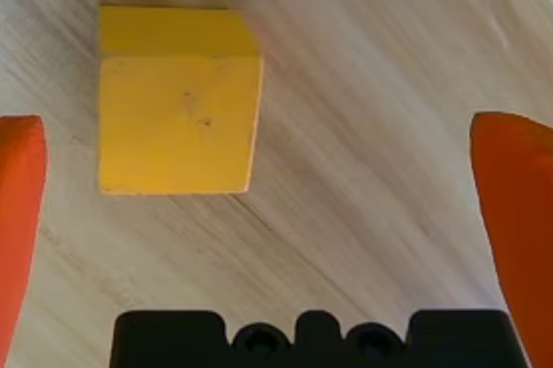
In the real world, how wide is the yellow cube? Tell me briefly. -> Side to side, the width of the yellow cube is about 4 cm.
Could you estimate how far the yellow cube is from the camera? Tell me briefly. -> In this image, the depth of the yellow cube is roughly 19 cm.
